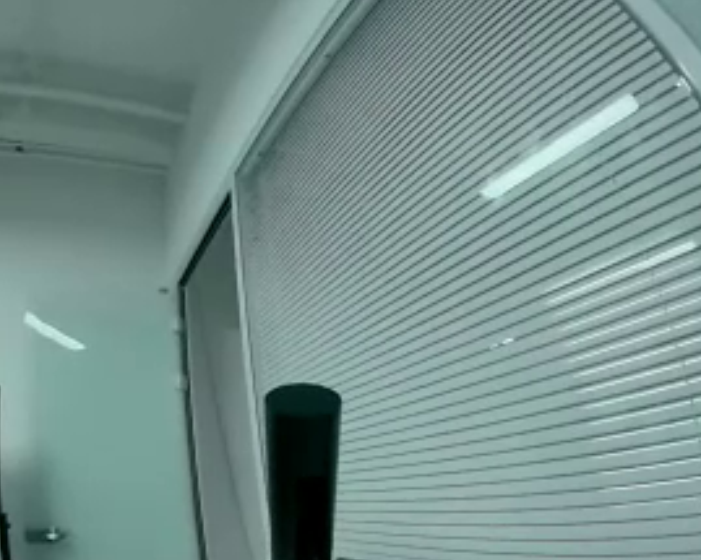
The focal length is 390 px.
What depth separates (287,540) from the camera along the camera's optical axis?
0.187 m

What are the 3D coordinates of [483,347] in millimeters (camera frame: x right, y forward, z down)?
(206, 589, 98)

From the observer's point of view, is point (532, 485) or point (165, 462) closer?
point (532, 485)

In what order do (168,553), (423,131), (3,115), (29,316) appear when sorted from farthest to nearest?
(3,115) > (29,316) > (168,553) > (423,131)

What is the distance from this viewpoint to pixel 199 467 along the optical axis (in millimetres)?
1712

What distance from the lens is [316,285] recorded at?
0.983 metres

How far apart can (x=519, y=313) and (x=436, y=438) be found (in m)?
0.249

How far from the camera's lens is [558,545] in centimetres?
41.4

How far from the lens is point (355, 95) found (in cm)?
98.7

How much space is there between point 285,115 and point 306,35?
26.0 centimetres

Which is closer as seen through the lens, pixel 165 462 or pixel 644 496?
pixel 644 496

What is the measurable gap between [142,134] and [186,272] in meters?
1.053

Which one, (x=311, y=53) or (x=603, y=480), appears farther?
(x=311, y=53)

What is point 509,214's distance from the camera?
1.967ft

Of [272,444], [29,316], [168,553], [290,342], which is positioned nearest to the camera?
[272,444]

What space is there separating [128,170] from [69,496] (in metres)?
2.002

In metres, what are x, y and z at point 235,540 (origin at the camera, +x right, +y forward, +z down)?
(-0.573, 1.610, 1.273)

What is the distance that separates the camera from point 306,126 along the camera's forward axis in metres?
1.173

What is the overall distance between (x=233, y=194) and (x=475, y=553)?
4.571ft

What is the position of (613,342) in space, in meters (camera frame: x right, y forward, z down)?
(0.329, 0.443, 0.063)

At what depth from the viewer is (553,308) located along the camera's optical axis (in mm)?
516

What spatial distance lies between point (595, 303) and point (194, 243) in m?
1.771

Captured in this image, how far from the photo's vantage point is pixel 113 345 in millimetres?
1851
